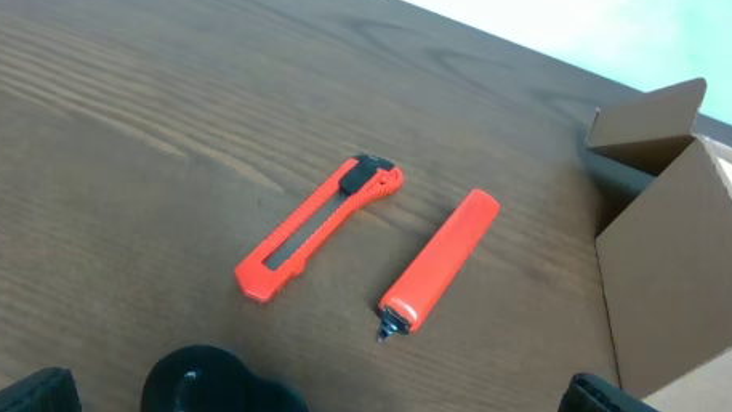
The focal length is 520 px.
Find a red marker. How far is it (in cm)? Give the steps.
Pixel: (402, 310)
Edge pixels: (418, 256), (451, 281)
Span in the image = √((451 - 418)² + (281 - 256)²) = 41 px
Real span ≈ 2.1 cm
Depth = focal length × real span / span in the image = 520 × 2.1 / 41 = 26.6 cm
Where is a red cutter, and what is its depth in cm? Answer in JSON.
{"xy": [367, 177], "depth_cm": 32.6}
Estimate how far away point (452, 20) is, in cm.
56.9
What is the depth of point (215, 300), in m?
0.257
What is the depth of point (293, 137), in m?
0.358
